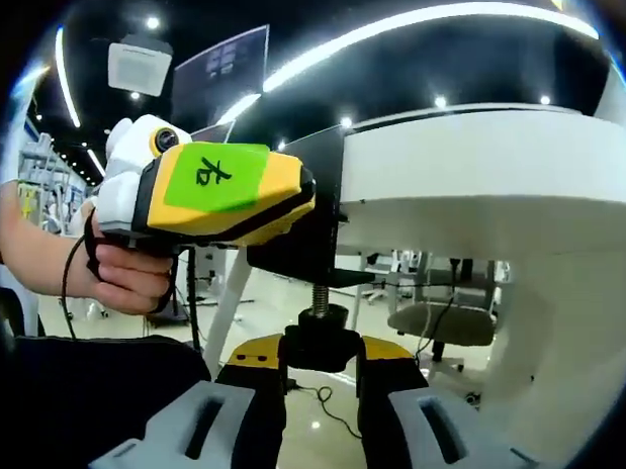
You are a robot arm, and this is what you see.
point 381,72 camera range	2.094 meters
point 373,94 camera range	2.532 meters
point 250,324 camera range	1.664 meters
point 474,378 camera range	0.719 meters
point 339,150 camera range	0.066 meters
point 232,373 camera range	0.066 meters
